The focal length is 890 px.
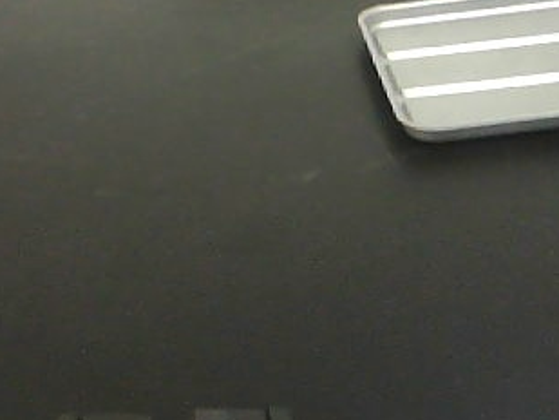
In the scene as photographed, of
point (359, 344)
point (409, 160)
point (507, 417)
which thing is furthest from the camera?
point (409, 160)

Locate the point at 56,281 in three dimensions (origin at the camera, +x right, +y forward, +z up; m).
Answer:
(-0.093, 0.366, -0.030)

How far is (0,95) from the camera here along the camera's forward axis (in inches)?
20.22

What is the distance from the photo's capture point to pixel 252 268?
1.200ft

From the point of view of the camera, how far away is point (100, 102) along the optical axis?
1.630 feet

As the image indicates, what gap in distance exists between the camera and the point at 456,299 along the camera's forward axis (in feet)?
1.12

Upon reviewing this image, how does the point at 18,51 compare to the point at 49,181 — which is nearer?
the point at 49,181

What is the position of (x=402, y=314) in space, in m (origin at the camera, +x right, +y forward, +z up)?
(0.045, 0.339, -0.039)

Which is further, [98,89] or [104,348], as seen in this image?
[98,89]

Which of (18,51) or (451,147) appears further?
(18,51)

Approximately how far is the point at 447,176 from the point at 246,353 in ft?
0.45

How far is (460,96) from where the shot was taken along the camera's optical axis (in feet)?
1.50

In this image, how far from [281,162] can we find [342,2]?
0.19 meters

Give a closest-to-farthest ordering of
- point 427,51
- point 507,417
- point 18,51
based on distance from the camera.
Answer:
point 507,417
point 427,51
point 18,51

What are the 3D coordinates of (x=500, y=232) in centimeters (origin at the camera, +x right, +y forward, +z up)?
(8.8, 37.4, -0.9)

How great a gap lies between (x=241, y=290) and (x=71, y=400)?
82 millimetres

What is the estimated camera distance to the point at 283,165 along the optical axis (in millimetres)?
427

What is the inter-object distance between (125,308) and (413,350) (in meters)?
0.11

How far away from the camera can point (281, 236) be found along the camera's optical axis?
382mm

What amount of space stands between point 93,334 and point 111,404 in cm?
3.8

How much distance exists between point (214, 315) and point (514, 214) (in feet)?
0.43

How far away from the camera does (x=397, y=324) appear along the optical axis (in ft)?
1.09

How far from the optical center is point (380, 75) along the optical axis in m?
0.46
